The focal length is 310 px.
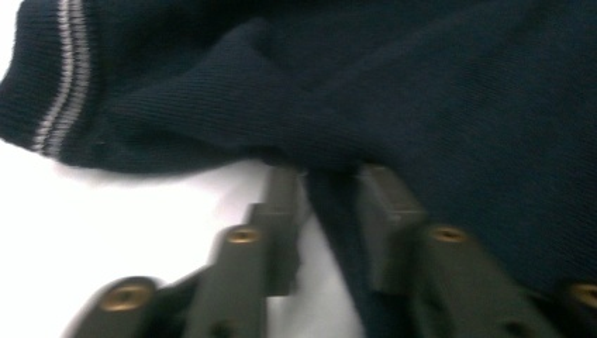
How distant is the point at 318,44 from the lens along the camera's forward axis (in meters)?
0.188

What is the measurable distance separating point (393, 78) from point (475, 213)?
0.090 m

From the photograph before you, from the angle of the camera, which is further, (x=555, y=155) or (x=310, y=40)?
(x=310, y=40)

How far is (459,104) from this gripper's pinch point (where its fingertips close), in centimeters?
10.5

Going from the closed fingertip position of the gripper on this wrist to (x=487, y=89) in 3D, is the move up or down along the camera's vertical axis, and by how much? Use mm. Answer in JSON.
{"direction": "up", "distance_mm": 53}

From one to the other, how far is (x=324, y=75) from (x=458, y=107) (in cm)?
7.6

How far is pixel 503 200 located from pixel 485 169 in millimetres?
17

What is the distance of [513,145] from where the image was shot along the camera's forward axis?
0.508ft

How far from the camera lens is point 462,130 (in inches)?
6.30

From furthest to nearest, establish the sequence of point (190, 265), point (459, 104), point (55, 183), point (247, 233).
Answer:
point (459, 104) → point (55, 183) → point (190, 265) → point (247, 233)

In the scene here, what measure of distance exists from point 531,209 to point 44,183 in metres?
0.211

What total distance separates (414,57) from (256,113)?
0.406 feet

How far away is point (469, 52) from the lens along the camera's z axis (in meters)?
0.186

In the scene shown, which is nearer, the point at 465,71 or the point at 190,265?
the point at 190,265

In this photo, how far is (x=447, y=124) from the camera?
0.528 ft

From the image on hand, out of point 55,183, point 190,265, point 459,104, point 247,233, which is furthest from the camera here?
point 459,104

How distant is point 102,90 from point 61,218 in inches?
2.33

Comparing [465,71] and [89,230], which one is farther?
[465,71]

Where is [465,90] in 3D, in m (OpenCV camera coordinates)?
(0.094, -0.044, 0.172)

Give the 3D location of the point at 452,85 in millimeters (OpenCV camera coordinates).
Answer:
(88, -48, 174)

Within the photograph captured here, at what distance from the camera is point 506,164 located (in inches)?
5.79

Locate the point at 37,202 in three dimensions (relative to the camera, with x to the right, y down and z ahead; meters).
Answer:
(-0.118, 0.015, 0.137)

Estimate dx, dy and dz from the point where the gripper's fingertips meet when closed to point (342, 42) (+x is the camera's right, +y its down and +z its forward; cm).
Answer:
(1.8, -8.6, 7.6)

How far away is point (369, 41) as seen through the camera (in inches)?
7.51

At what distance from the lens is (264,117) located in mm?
108

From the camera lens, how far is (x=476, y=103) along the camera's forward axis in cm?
16.8

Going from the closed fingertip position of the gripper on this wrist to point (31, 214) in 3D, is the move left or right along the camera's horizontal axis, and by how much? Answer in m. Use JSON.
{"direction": "left", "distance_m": 0.127}
